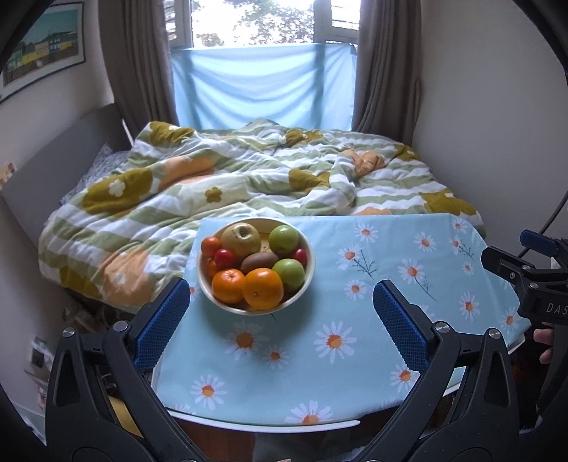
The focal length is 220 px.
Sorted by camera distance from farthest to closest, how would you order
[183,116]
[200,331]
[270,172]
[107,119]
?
1. [183,116]
2. [107,119]
3. [270,172]
4. [200,331]

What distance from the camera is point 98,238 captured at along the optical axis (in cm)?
59.8

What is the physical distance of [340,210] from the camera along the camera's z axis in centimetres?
72.8

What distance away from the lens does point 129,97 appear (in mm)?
1066

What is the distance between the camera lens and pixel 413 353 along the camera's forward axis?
65mm

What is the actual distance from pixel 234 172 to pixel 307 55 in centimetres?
101.9

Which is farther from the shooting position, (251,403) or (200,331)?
(200,331)

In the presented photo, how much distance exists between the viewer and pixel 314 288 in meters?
0.354

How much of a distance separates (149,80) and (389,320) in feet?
5.290

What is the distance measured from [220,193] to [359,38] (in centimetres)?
127.0

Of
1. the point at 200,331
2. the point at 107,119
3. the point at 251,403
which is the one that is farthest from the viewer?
the point at 107,119

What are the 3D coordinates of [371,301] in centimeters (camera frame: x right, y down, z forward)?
(15.0, 14.2, 32.7)

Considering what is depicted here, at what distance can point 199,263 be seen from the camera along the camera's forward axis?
1.143ft

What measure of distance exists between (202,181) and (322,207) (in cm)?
48.4

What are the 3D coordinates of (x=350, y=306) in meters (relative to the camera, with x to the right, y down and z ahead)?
(0.110, 0.145, 0.325)

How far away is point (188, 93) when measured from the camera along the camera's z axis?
4.324 ft

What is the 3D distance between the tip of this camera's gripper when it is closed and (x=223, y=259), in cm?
22.1

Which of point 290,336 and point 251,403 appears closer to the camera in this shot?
point 251,403

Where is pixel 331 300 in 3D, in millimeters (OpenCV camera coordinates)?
(79, 136, 336)

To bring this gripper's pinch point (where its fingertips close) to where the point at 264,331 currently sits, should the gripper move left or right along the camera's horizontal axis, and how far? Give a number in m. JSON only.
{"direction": "left", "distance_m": 0.028}

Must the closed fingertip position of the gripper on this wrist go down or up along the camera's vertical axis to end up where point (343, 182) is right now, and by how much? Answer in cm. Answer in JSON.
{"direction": "up", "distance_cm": 16.4}

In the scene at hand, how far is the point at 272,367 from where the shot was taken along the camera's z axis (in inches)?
10.07

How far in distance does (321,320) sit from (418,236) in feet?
0.984

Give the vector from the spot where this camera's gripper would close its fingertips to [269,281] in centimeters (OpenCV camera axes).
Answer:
(-1.8, 5.1, 15.3)

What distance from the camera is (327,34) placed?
1079mm

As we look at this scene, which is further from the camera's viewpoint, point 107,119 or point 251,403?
point 107,119

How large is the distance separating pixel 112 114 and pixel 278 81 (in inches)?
48.02
